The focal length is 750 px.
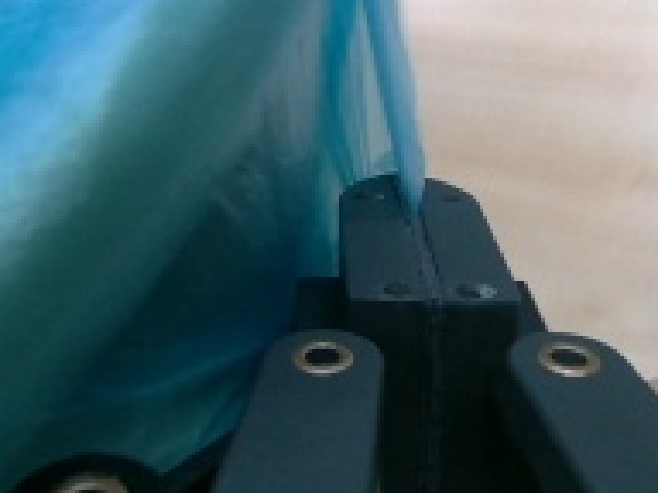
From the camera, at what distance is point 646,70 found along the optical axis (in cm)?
31.8

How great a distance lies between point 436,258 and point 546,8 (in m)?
0.312

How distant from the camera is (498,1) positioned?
0.373 meters

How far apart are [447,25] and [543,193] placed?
0.408 ft

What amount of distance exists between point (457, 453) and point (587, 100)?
0.267m

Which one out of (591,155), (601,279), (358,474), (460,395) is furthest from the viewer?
(591,155)

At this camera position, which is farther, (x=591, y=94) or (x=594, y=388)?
(x=591, y=94)

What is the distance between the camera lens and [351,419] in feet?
0.212

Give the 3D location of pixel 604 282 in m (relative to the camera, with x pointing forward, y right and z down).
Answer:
(0.260, 0.097, 0.012)

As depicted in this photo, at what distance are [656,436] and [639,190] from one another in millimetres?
240

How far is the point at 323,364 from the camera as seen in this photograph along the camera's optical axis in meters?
0.076

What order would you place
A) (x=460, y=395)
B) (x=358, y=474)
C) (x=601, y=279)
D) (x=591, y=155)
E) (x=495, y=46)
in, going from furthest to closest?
(x=495, y=46) > (x=591, y=155) > (x=601, y=279) > (x=460, y=395) > (x=358, y=474)

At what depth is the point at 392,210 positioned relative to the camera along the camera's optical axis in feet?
0.345

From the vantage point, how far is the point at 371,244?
93mm

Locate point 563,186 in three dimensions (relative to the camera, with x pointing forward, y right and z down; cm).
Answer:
(28.9, 9.2, -2.4)

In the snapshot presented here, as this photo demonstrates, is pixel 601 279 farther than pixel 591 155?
No

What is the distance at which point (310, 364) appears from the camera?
75 mm

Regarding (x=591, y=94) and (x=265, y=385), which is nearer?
(x=265, y=385)

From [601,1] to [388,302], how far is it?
1.076 ft

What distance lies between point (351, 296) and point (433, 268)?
0.013m

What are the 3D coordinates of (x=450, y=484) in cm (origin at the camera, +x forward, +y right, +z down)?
(8.2, 1.3, 2.6)

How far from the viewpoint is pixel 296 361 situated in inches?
2.88

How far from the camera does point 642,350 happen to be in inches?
9.48
